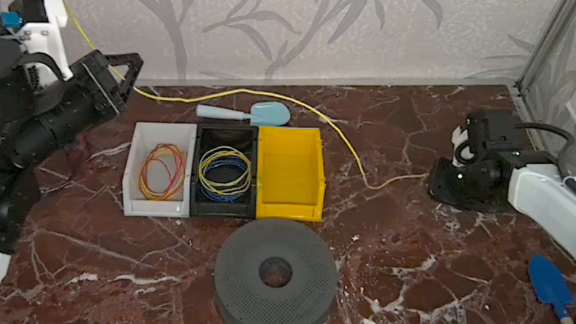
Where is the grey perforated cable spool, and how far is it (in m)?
(308, 297), 0.847 m
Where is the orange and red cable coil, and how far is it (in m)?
(161, 175), 1.013 m
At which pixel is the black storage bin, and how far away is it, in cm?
(237, 135), 108.1 cm
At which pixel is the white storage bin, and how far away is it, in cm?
(159, 171), 103.9 cm
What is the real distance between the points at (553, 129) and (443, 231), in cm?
29.0
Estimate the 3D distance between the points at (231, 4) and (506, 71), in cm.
66.9
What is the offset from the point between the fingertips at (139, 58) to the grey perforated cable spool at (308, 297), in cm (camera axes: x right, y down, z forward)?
22.1, 34.7, 22.6
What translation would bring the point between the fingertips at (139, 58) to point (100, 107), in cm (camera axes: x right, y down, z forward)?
-2.3, 6.0, -8.1
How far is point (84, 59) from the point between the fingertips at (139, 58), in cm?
10.8
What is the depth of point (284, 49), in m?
1.219
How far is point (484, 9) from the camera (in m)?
1.141
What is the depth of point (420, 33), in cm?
119.2
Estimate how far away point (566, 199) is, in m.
0.581
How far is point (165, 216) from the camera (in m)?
1.008
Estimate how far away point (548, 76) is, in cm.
121.2
